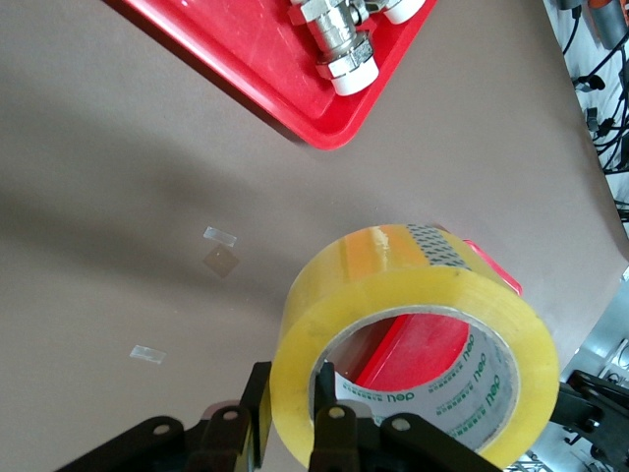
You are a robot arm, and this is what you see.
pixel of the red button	not in view
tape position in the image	<413, 325>
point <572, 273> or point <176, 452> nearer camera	point <176, 452>
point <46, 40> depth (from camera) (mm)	240
